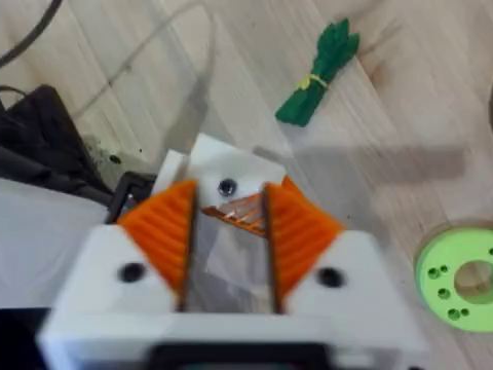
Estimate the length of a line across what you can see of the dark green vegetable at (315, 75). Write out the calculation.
Physical size ≈ 9.7 cm
Endpoints: (284, 123), (349, 27)
Size in the image = √((349 - 284)² + (123 - 27)²) = 116 px
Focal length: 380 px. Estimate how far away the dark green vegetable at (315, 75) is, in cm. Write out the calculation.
Distance from the camera = focal length × physical size / size in the image = 380 × 9.7 / 116 = 31.8 cm
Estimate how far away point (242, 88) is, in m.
0.372
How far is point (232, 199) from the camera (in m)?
0.206
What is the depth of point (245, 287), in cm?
38.3
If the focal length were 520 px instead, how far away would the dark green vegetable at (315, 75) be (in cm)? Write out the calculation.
Distance from the camera = focal length × physical size / size in the image = 520 × 9.7 / 116 = 43.5 cm
